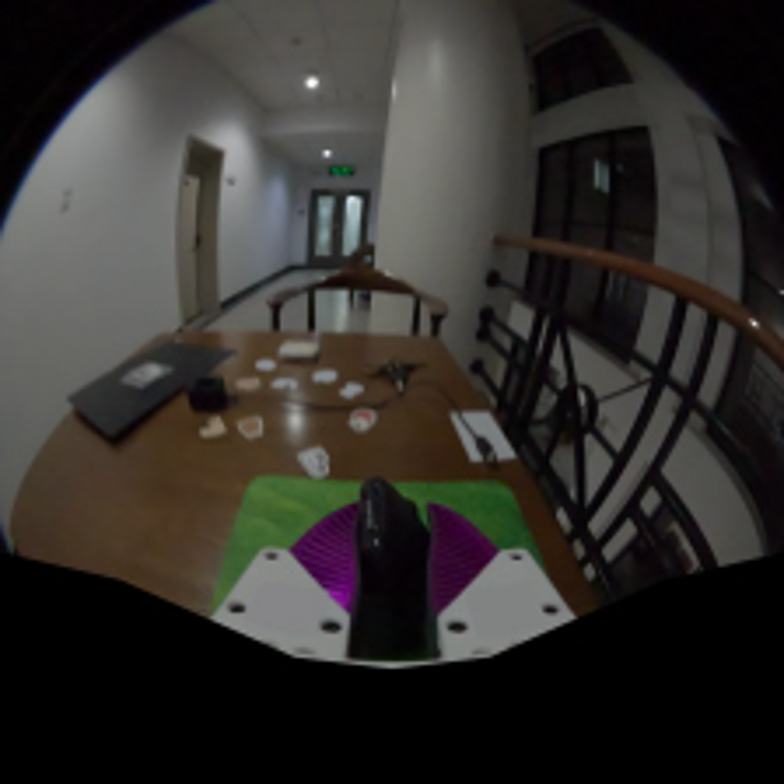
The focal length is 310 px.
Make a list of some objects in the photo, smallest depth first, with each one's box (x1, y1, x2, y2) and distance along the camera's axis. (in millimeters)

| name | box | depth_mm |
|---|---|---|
| green mat | [210, 476, 542, 612] | 241 |
| white sticker | [298, 444, 329, 480] | 307 |
| white sticker | [200, 416, 228, 441] | 328 |
| white sticker | [238, 416, 262, 441] | 339 |
| small black box | [189, 378, 228, 413] | 347 |
| black cable | [410, 382, 497, 466] | 354 |
| white sticker | [350, 410, 378, 434] | 386 |
| white sticker | [122, 364, 172, 388] | 391 |
| white paper sheet | [452, 410, 514, 462] | 394 |
| white sticker | [340, 382, 364, 399] | 445 |
| white sticker | [312, 368, 340, 385] | 477 |
| white box | [276, 340, 318, 360] | 527 |
| wooden chair | [266, 266, 448, 336] | 1227 |

